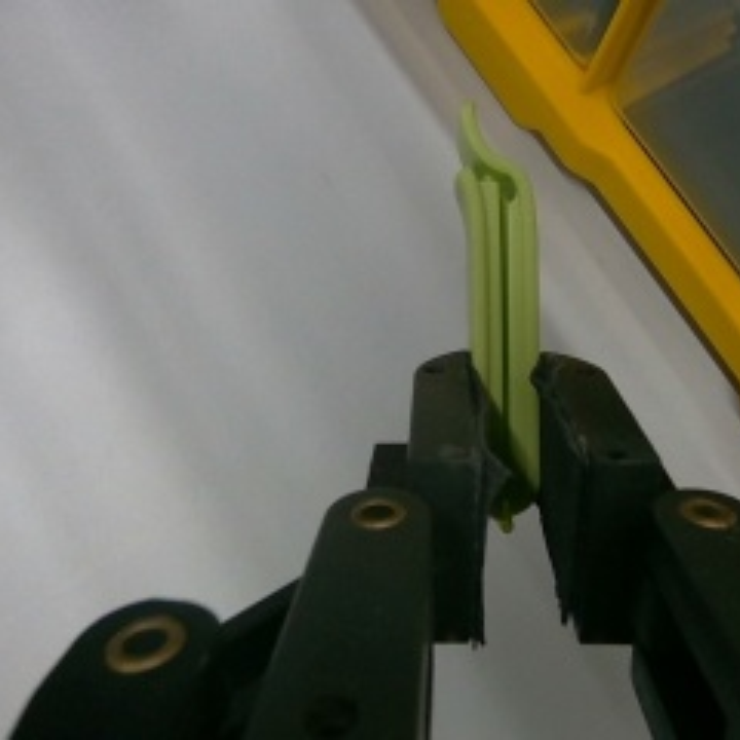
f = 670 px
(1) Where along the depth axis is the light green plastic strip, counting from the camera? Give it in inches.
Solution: 3.4 in
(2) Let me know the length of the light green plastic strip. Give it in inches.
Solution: 1.6 in
